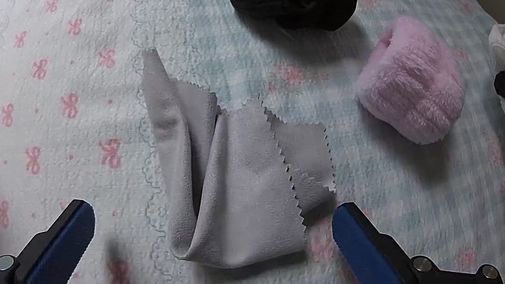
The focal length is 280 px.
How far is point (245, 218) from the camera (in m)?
0.110
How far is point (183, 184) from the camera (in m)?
0.113
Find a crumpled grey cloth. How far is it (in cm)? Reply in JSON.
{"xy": [237, 182], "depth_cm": 11.7}
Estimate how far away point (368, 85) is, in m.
0.126
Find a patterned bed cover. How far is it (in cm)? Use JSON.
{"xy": [105, 34], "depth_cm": 16.6}
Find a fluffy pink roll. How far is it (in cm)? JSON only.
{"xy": [415, 83], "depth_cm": 10.4}
